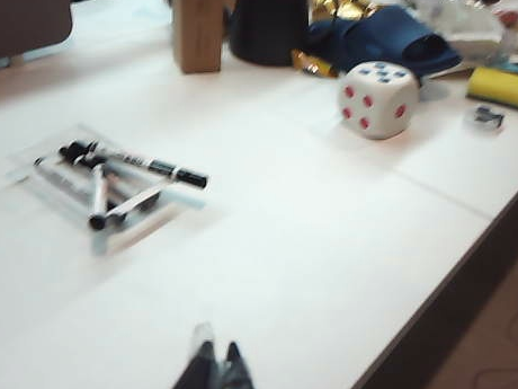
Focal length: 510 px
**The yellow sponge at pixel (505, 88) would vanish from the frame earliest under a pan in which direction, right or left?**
left

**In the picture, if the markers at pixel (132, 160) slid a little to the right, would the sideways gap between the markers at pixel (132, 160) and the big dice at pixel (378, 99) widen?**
no

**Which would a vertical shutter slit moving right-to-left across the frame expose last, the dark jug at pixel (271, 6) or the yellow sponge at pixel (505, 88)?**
the dark jug

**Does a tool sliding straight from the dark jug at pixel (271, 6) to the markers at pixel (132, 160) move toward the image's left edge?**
yes

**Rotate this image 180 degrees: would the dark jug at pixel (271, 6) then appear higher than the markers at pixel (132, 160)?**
no

